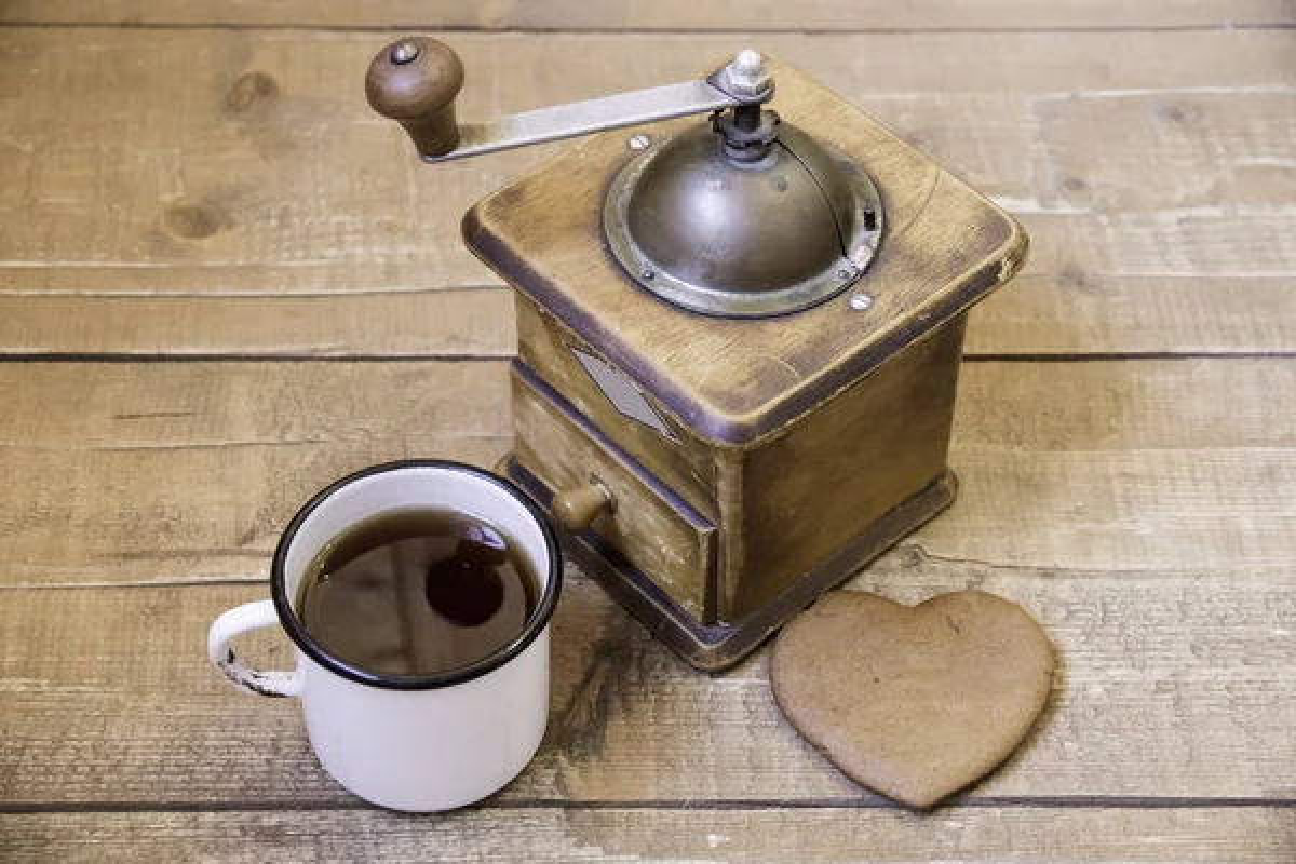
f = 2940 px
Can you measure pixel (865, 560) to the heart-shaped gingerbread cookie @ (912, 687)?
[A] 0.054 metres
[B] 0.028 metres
A

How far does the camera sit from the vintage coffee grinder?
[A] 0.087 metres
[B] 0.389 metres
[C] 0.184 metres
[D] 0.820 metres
D

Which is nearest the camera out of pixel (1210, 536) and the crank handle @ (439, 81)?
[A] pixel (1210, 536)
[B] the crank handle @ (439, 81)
B

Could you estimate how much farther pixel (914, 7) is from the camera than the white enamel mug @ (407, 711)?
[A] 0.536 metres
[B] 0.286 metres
B

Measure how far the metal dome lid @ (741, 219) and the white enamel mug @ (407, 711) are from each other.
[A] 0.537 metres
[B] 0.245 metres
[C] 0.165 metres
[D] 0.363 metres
C

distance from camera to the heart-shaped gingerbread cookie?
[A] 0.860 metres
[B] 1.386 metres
A

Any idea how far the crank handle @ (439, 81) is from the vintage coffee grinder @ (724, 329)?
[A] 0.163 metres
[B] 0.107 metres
B

